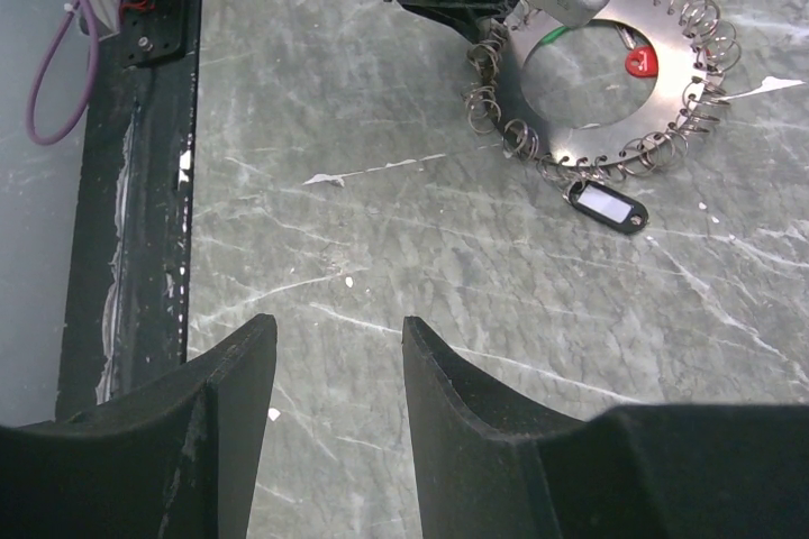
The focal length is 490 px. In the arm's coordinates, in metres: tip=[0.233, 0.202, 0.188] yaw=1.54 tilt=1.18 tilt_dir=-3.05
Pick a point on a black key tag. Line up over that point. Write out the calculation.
Black key tag: at (609, 207)
Spot straight below the gripper: (429, 374)
Error right in the picture ≈ 0.120 m
Error up in the picture ≈ 0.100 m
Picture right, in the arm's axes = (cos(yaw), sin(yaw)) = (cos(1.54), sin(1.54)) = (0.031, 1.000)
Picture up, in the arm's axes = (-sin(yaw), cos(yaw)) = (-1.000, 0.031)
Move = error right * picture right + error up * picture up = 0.120 * (0.031, 1.000) + 0.100 * (-1.000, 0.031) = (-0.096, 0.123) m
Target = tip + move = (0.233, 0.202) + (-0.096, 0.123) = (0.137, 0.325) m
Distance to move = sqrt((-0.096)^2 + 0.123^2) = 0.156 m
Lined up before the move (within 0.02 m)? 0.156 >= 0.02, so no
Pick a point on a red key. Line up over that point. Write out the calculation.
Red key: at (642, 58)
Spot straight below the gripper: (429, 374)
Error right in the picture ≈ 0.156 m
Error up in the picture ≈ 0.206 m
Picture right, in the arm's axes = (cos(yaw), sin(yaw)) = (cos(1.54), sin(1.54)) = (0.031, 1.000)
Picture up, in the arm's axes = (-sin(yaw), cos(yaw)) = (-1.000, 0.031)
Move = error right * picture right + error up * picture up = 0.156 * (0.031, 1.000) + 0.206 * (-1.000, 0.031) = (-0.201, 0.162) m
Target = tip + move = (0.233, 0.202) + (-0.201, 0.162) = (0.032, 0.364) m
Distance to move = sqrt((-0.201)^2 + 0.162^2) = 0.258 m
Lined up before the move (within 0.02 m)? 0.258 >= 0.02, so no
